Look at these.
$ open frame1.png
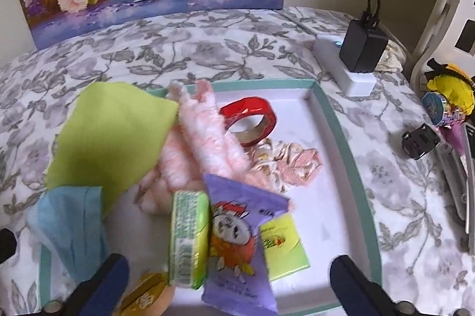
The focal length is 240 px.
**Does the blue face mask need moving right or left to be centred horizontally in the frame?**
Right.

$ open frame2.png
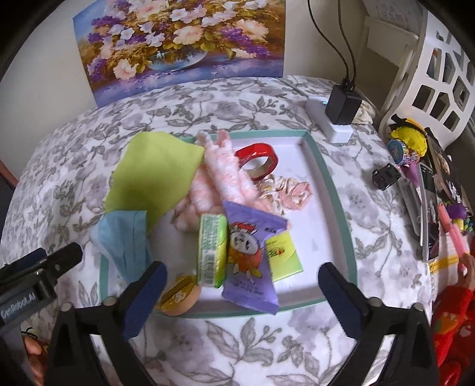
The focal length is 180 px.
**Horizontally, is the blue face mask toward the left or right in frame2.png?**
Left.

